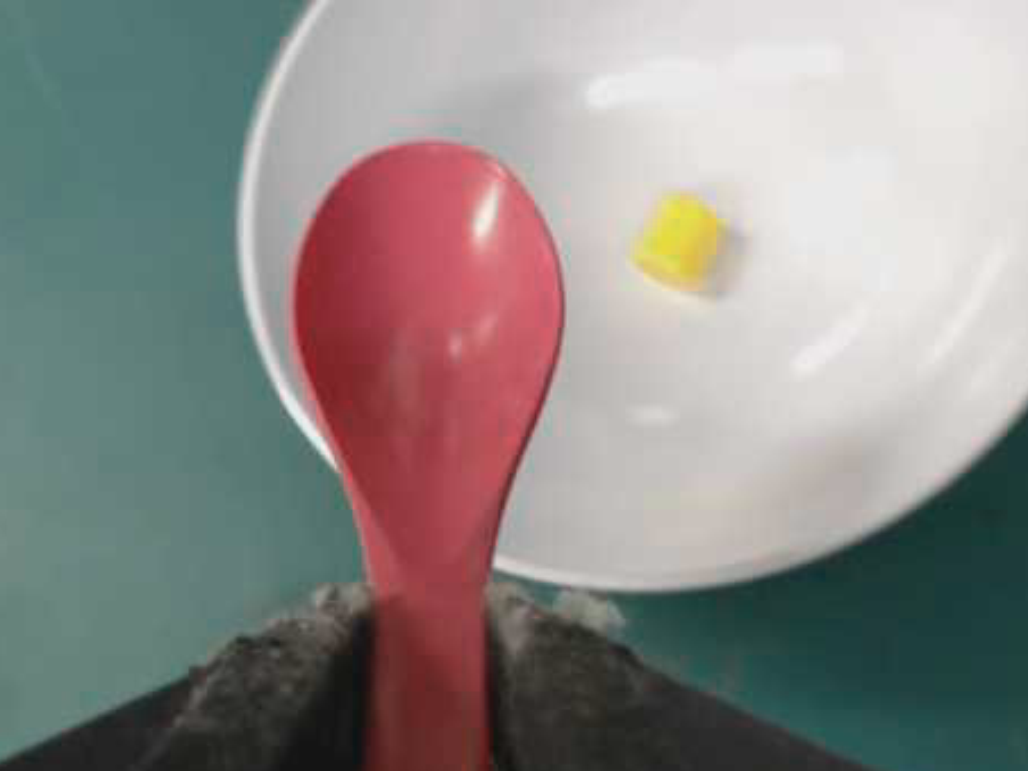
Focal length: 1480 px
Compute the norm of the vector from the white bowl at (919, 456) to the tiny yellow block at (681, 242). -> 7.6 centimetres
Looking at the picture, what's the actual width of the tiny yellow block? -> 1.6 centimetres
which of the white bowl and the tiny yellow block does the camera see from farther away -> The tiny yellow block
